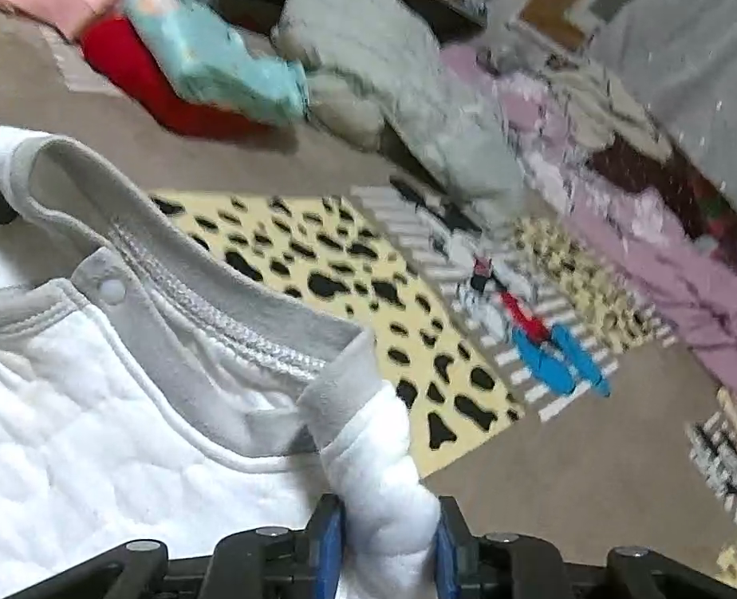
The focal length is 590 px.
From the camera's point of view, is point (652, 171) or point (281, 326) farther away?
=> point (652, 171)
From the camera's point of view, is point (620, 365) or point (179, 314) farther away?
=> point (620, 365)
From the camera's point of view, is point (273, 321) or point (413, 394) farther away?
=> point (413, 394)
